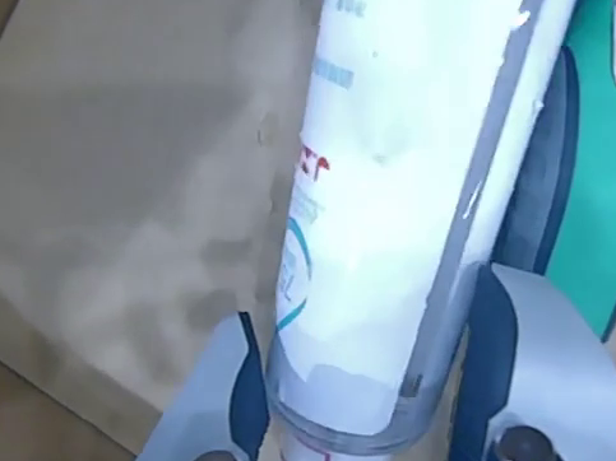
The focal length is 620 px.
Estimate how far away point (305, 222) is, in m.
0.106
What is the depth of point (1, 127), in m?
0.143
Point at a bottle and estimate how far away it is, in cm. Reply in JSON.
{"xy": [444, 8], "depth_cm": 8.6}
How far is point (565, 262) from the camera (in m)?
0.121
